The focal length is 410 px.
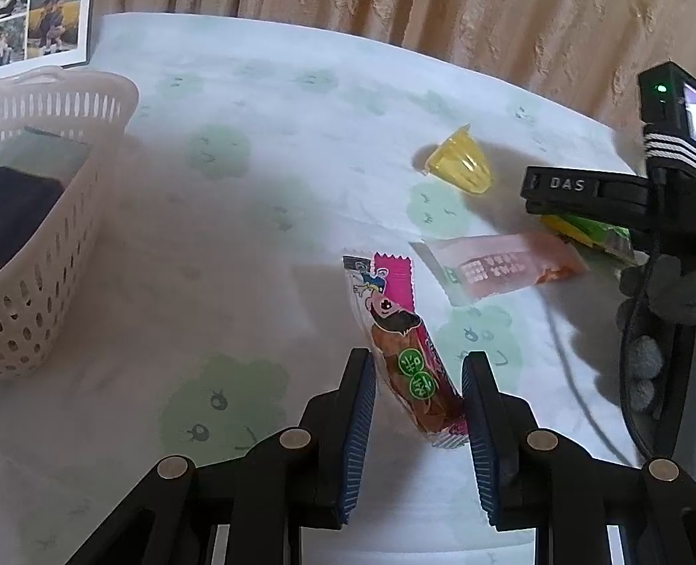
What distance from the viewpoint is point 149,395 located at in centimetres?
14.0

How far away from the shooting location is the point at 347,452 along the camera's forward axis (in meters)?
0.08

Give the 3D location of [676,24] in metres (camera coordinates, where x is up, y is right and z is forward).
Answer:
(0.627, 0.769, 0.594)

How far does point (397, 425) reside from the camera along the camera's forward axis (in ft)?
0.50

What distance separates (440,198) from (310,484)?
22.8 cm

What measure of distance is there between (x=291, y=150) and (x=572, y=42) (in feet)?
2.92

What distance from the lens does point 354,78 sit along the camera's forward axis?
1.262 feet

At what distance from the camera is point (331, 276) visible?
0.656 ft

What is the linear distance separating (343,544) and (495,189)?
0.853 ft

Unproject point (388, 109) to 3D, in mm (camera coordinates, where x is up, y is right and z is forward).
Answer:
(158, 34, 349)

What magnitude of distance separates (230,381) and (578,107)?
103.1 centimetres

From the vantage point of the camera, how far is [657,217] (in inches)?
5.61

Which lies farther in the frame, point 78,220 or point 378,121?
point 378,121

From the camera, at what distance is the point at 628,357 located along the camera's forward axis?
0.530ft

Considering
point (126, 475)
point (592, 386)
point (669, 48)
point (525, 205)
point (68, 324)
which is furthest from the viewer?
point (669, 48)

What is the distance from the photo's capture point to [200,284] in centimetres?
18.1

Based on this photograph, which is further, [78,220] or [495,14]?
[495,14]

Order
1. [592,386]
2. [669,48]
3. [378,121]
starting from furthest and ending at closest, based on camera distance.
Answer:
[669,48], [378,121], [592,386]

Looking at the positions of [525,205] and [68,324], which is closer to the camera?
[68,324]

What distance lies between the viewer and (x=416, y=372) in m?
0.12

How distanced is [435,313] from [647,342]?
0.11 m

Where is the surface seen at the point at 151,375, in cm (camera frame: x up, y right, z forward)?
(-3.7, -7.9, 14.6)

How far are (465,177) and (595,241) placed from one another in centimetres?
10.5
